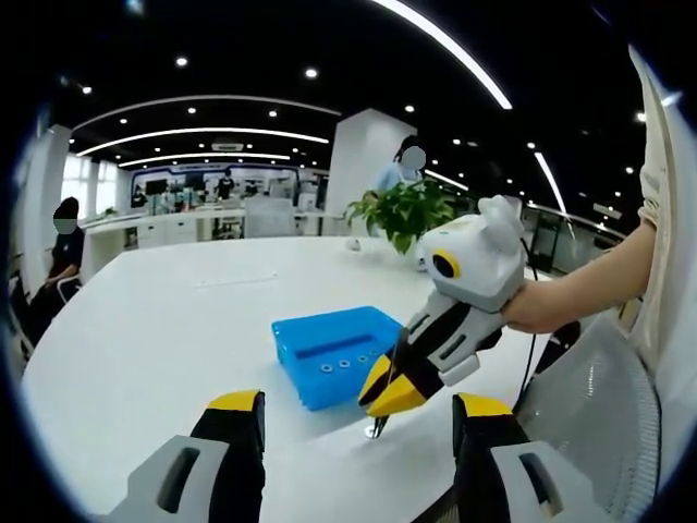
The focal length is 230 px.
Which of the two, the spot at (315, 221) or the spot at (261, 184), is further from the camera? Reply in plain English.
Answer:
The spot at (261, 184) is more distant.
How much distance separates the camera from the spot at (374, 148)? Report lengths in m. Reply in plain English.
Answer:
2.93m.
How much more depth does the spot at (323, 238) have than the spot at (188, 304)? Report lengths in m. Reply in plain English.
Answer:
Roughly 0.87m farther from the camera.
